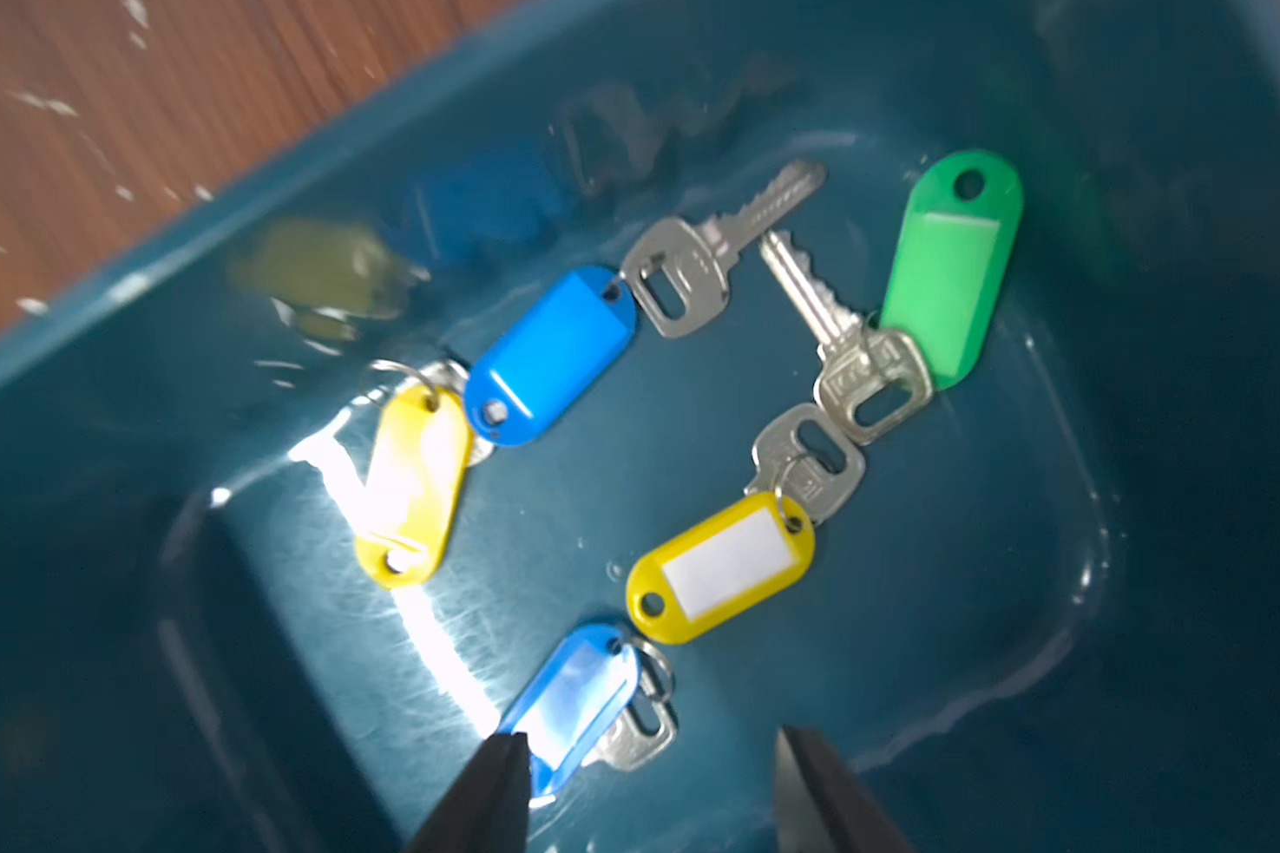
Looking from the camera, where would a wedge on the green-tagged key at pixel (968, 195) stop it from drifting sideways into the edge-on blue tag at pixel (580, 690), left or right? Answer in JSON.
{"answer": "left"}
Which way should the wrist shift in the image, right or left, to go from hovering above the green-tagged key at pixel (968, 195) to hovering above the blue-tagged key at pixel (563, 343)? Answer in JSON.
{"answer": "left"}
